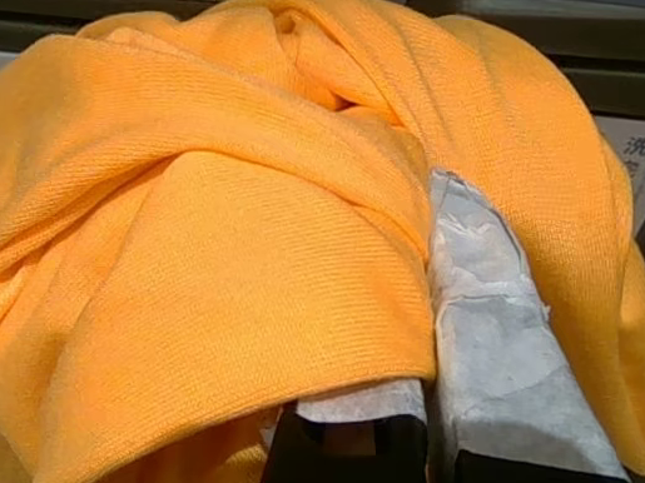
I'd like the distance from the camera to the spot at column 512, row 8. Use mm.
About 268 millimeters.
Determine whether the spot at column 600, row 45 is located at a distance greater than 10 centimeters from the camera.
Yes.
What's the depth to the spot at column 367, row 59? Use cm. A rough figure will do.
About 14 centimeters.
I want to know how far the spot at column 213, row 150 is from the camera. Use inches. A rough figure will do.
About 4 inches.
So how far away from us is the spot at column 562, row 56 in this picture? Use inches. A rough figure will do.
About 11 inches.
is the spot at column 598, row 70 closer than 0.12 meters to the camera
No.
